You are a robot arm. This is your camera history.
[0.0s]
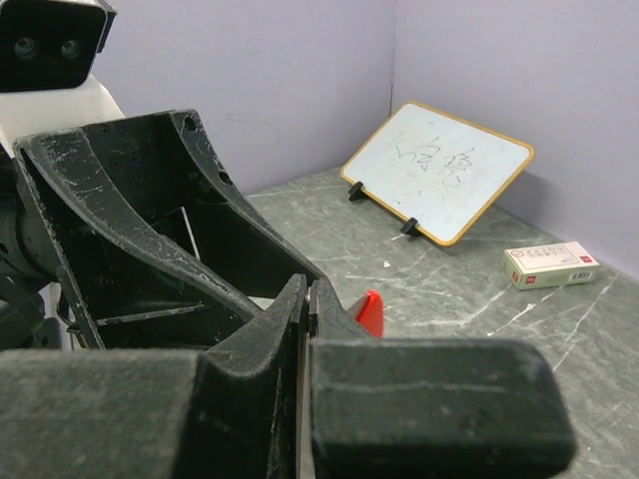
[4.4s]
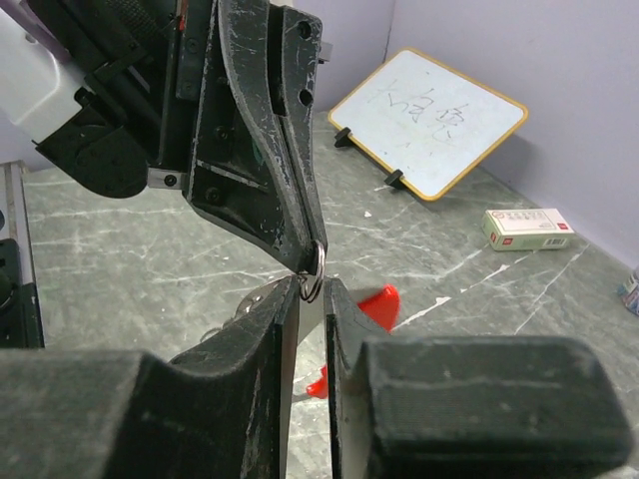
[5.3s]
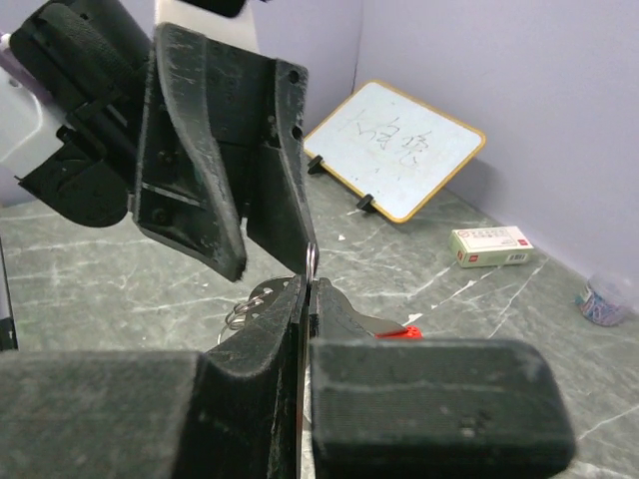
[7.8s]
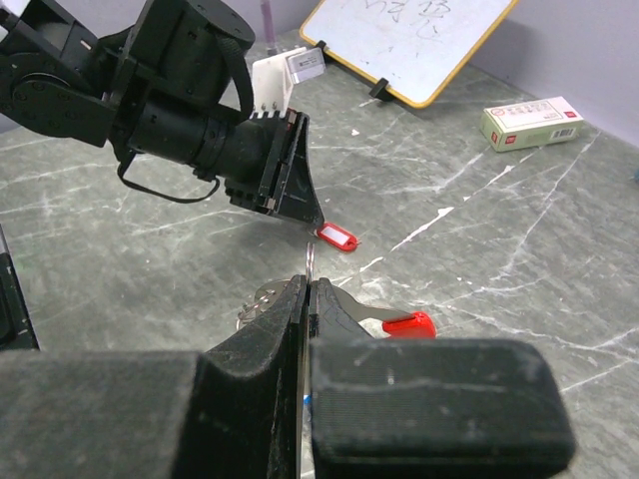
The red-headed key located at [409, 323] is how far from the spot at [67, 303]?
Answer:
36.6 centimeters
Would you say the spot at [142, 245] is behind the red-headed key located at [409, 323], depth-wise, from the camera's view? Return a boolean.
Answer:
True
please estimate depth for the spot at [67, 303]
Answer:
38.6 centimeters
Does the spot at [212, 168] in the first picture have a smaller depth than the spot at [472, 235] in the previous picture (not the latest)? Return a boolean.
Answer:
True
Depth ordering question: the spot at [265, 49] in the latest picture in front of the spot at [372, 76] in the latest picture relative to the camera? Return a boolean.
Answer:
False
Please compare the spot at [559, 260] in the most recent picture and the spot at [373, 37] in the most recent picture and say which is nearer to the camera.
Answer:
The spot at [559, 260] in the most recent picture
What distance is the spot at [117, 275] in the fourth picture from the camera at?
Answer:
40.6 centimeters
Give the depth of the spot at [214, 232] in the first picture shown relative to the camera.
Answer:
20.7 centimeters
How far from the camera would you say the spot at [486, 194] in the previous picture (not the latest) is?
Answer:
73.5 centimeters
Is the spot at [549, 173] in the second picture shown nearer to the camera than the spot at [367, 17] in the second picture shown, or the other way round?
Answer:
The spot at [549, 173] in the second picture shown
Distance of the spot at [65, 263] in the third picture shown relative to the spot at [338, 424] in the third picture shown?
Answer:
61.6 centimeters
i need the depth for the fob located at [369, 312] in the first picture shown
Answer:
20.8 centimeters
